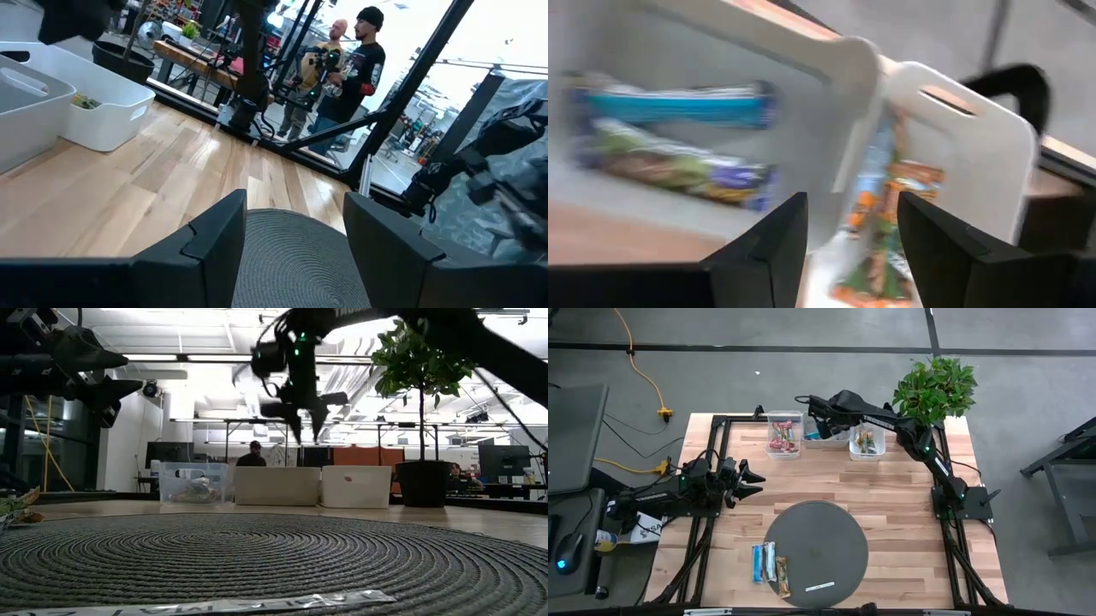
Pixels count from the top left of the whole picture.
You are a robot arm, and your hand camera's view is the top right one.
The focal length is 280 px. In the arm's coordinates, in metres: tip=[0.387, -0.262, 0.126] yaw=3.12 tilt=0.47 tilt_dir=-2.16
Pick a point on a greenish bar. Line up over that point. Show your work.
Greenish bar: at (672, 167)
Spot straight below the gripper: (799, 181)
Gap right in the image ≈ -0.090 m
Gap up in the image ≈ 0.013 m
Image right, in the arm's axes = (cos(yaw), sin(yaw)) = (cos(3.12), sin(3.12)) = (-1.000, 0.022)
Image up, in the arm's axes = (-sin(yaw), cos(yaw)) = (-0.022, -1.000)
Move = gap right × image right + gap up × image up = -0.090 × (-1.000, 0.022) + 0.013 × (-0.022, -1.000) = (0.090, -0.015) m
Goal = tip + move = (0.387, -0.262) + (0.090, -0.015) = (0.477, -0.277) m
Distance to move = √(0.090² + (-0.015)²) = 0.091 m
Lined up before the move (within 0.02 m)? 0.091 ≥ 0.02, so no
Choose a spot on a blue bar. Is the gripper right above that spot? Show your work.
Blue bar: at (676, 108)
Spot straight below the gripper: (799, 181)
Gap right in the image ≈ -0.090 m
Gap up in the image ≈ 0.054 m
Image right, in the arm's axes = (cos(yaw), sin(yaw)) = (cos(3.12), sin(3.12)) = (-1.000, 0.022)
Image up, in the arm's axes = (-sin(yaw), cos(yaw)) = (-0.022, -1.000)
Move = gap right × image right + gap up × image up = -0.090 × (-1.000, 0.022) + 0.054 × (-0.022, -1.000) = (0.089, -0.056) m
Goal = tip + move = (0.387, -0.262) + (0.089, -0.056) = (0.476, -0.318) m
Distance to move = √(0.089² + (-0.056)²) = 0.105 m
Lined up (within 0.02 m)? 0.105 ≥ 0.02, so no
